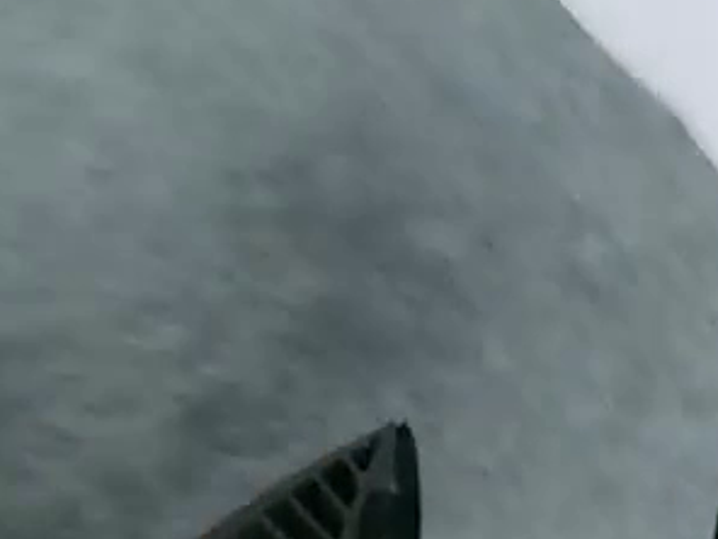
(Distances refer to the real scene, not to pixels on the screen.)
point-to-point distance point x=306, y=52–point x=229, y=460:
6.2 inches.
camera-to-point x=619, y=144 distance:
16.3 inches.
distance between point x=139, y=25 and point x=277, y=297:
4.6 inches.
